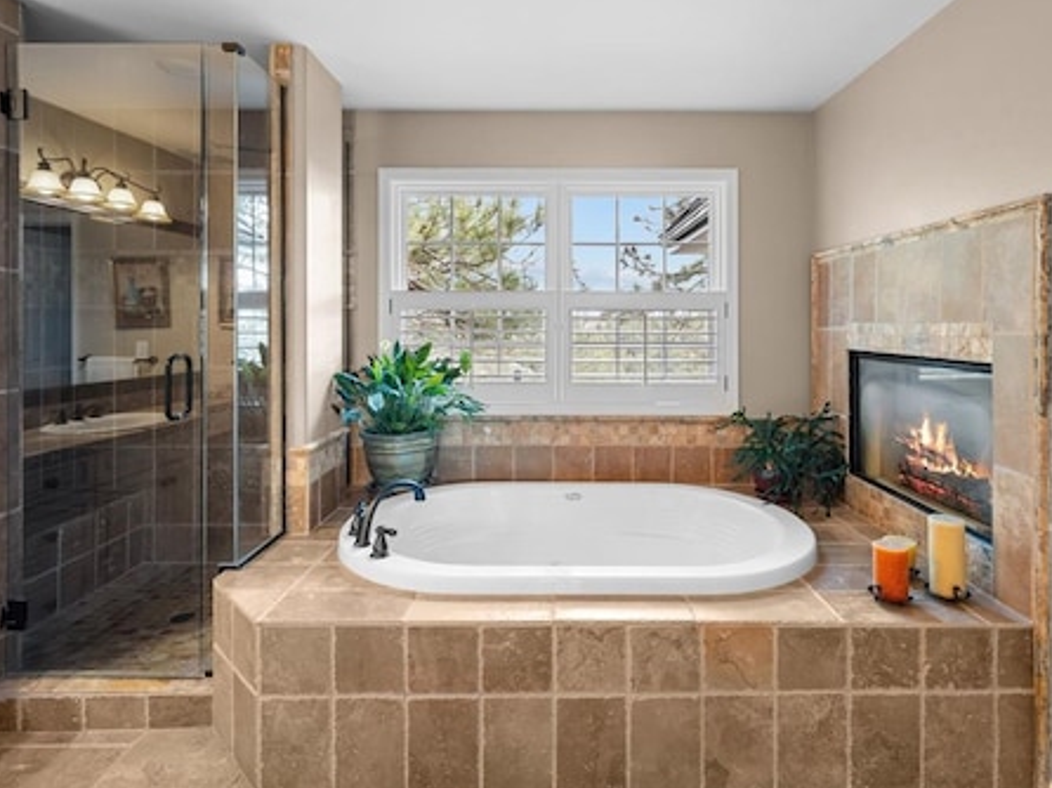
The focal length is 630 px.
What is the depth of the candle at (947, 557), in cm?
177.2
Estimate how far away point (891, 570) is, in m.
1.757
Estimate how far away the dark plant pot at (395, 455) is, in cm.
260.4
